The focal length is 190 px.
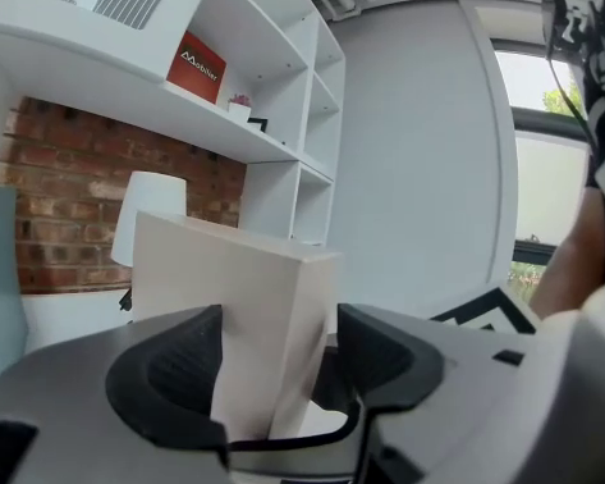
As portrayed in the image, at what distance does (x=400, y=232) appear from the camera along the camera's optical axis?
2.407ft

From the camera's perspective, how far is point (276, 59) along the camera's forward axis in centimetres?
43.6

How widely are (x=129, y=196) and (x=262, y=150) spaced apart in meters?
0.35

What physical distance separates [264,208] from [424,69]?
3.871 feet

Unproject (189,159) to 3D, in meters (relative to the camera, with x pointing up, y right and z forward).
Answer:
(0.260, -0.363, 0.520)

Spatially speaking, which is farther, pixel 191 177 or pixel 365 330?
pixel 191 177

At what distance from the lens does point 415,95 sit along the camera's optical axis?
2.571 ft

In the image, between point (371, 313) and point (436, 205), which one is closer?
point (371, 313)

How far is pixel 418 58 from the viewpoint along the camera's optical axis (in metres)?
0.74

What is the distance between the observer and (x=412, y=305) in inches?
28.02

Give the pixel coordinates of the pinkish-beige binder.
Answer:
(237,307)

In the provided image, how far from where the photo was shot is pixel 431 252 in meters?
0.68

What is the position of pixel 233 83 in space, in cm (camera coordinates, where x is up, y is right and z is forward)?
(53.6, -22.7, 49.5)

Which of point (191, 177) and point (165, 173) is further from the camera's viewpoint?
point (191, 177)

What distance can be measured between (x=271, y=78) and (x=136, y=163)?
541 mm

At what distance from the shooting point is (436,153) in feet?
2.23

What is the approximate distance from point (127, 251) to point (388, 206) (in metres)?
0.84

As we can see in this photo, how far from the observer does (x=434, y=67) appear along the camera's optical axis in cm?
71.6
